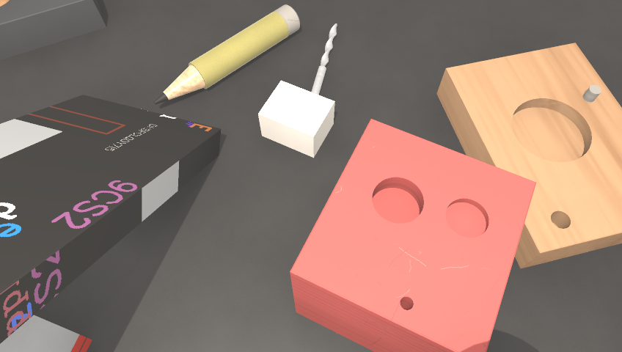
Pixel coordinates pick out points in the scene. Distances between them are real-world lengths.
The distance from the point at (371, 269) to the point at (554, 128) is 15.5 cm.
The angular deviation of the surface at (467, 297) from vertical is 90°.
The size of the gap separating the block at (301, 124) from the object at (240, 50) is 3.7 cm.
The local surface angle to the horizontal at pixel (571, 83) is 0°.
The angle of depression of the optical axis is 61°.
